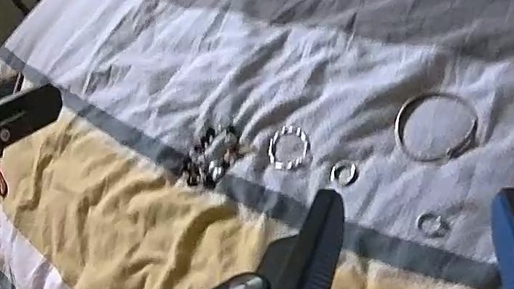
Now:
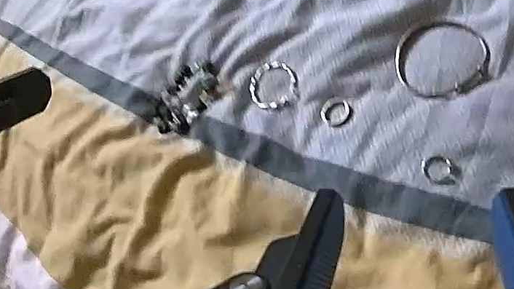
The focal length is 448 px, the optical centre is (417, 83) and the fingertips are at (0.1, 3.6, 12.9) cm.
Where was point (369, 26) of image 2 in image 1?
[372, 96]
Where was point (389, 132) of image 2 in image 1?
[388, 192]
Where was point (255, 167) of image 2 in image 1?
[274, 220]
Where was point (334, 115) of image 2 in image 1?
[342, 176]
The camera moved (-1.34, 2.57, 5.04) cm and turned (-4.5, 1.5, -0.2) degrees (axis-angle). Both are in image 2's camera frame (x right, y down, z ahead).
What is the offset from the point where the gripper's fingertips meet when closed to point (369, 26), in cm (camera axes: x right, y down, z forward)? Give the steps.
In image 1: (372, 96)
Lens distortion: small
With the camera's turn undone = (372, 96) rotated by (4.5, -1.5, 0.2) degrees = (360, 61)
Disparity in y = 61 − 26 = 35 px
Pixels from centre = 61 − 83 = -22 px
Depth = (focal length × move down − pixels from centre × move ahead) / disparity = (448 × 2.57 − (-22) × 5.04) / 35 = (1151.36 − (-110.88)) / 35 = 1262.24 / 35 = 36.1 cm
Right of the camera = (x − centre x) × depth / focal length = (369 − 417) × 36.1 / 448 = -3.9 cm
Down from the camera = (y − centre y) × depth / focal length = (26 − 83) × 36.1 / 448 = -4.6 cm
From the fingertips = (right, down, depth) − fingertips = (-3.9, -4.6, 36.1) − (0.1, 3.6, 12.9) = (-4.0, -8.2, 23.2) cm
Would closing now pinch that exact spot? no
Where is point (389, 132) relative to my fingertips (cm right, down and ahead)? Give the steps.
In image 1: (388, 192)
Lens distortion: too large to triangulate
Estimated depth ≈ 30.8 cm
Right of the camera = (x − centre x) × depth / focal length = (389 − 417) × 30.8 / 448 = -1.9 cm
Down from the camera = (y − centre y) × depth / focal length = (132 − 83) × 30.8 / 448 = 3.4 cm
From the fingertips = (right, down, depth) − fingertips = (-1.9, 3.4, 30.8) − (0.1, 3.6, 12.9) = (-2.0, -0.2, 17.9) cm
Would closing now pinch that exact spot? no
